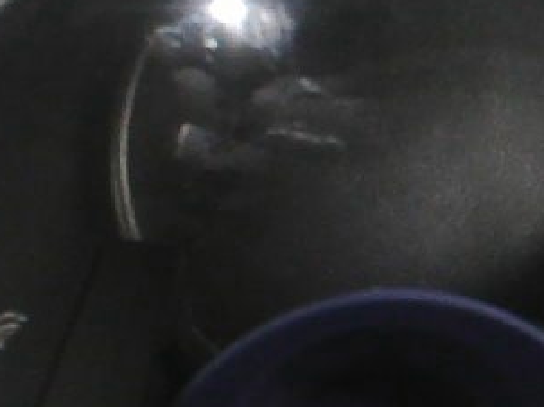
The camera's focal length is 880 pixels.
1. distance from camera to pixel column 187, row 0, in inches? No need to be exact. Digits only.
8
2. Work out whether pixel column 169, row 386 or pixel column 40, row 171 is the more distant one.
pixel column 40, row 171
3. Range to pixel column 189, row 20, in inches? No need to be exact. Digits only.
8
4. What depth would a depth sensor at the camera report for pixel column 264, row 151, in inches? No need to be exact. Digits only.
8
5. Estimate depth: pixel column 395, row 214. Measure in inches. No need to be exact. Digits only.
8
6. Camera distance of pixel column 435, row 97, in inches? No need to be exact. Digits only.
8
